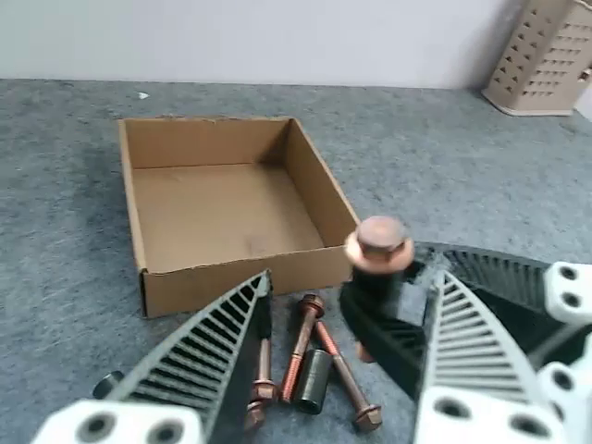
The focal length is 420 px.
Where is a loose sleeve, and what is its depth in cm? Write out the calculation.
Location: (314, 381)
Edges: (305, 411), (321, 349)
Span in the image = √((321 - 305)² + (411 - 349)²) = 64 px
True span ≈ 3.6 cm
Depth = focal length × true span / span in the image = 420 × 3.6 / 64 = 23.6 cm
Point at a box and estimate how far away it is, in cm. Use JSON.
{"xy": [231, 274], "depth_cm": 25.5}
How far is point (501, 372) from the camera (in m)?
0.083
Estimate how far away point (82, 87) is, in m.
0.430
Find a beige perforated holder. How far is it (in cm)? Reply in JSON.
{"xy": [547, 55], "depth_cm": 53.7}
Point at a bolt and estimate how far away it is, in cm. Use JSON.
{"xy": [379, 245], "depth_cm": 12.1}
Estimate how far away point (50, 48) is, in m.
0.411
